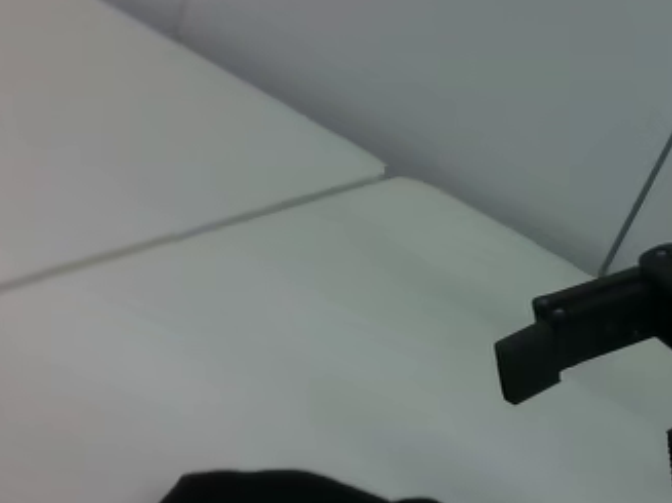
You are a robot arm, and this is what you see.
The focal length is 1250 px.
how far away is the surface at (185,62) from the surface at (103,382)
46 cm
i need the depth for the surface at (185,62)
92 cm
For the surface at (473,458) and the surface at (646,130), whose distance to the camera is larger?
The surface at (646,130)
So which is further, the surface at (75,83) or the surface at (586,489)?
The surface at (75,83)
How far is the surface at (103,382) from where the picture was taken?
50 cm
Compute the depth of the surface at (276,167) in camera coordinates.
80 cm
